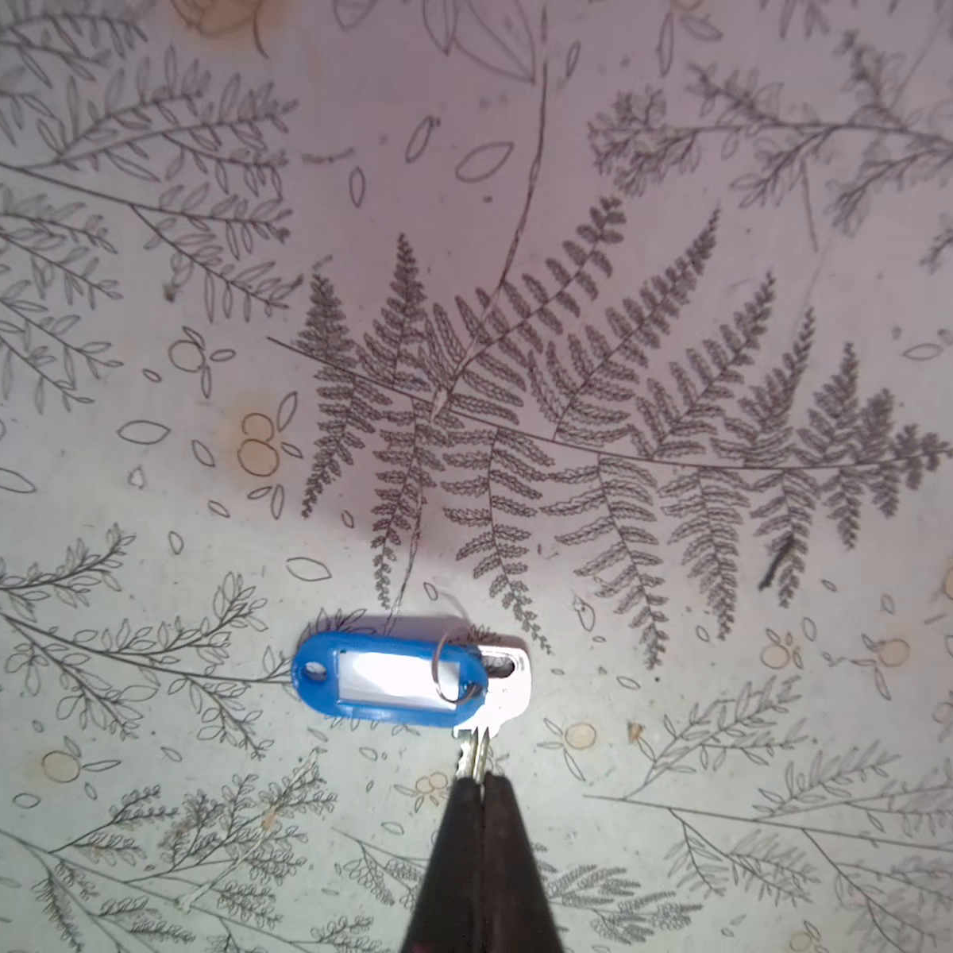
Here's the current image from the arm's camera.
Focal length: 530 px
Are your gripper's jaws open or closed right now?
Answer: My gripper's jaws are closed, or very nearly so.
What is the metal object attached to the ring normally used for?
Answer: It's a key, normally used for opening and closing a lock.
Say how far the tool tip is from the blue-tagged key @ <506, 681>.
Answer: Measured at the fingertips, my distance to the blue-tagged key @ <506, 681> is 4.4 cm.
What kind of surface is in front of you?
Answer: A pale surface printed with ferns and leafy sprigs
